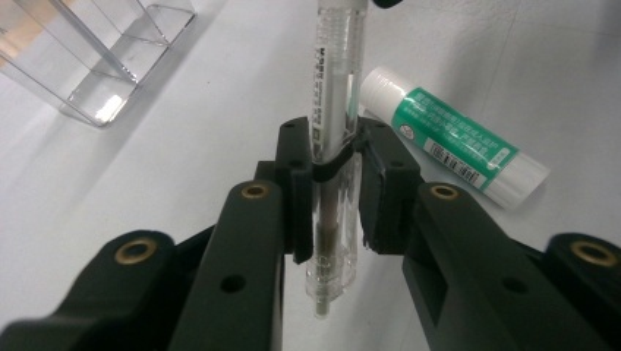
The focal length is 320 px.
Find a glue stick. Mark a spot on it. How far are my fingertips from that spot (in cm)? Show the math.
Where the fingertips would meet: at (324, 161), depth ≈ 10.8 cm
Glue stick: at (469, 149), depth ≈ 14.5 cm
Forward = object depth − fingertip depth = 14.5 − 10.8 = 3.7 cm
Right of the fingertips ≈ 6.8 cm
Down from the fingertips ≈ -0.7 cm
Total distance = √(forward² + right² + down²) = √(3.7² + 6.8² + (-0.7)²) = 7.8 cm
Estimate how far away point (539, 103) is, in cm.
17.5
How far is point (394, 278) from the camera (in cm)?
15.0
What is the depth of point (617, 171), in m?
0.151
